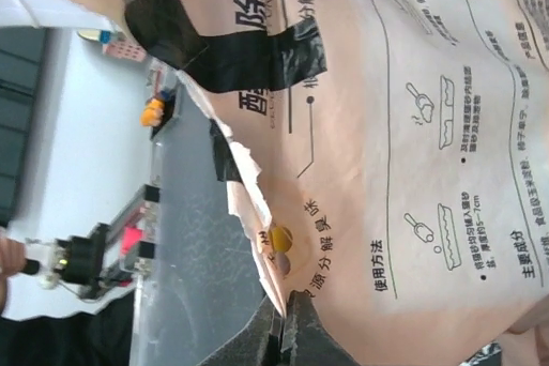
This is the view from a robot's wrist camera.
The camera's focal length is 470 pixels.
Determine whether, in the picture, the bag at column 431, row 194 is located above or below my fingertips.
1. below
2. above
2.
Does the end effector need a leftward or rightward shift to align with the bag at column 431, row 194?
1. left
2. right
2.
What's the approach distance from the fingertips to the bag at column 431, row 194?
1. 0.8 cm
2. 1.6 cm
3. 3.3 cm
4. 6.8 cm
3.
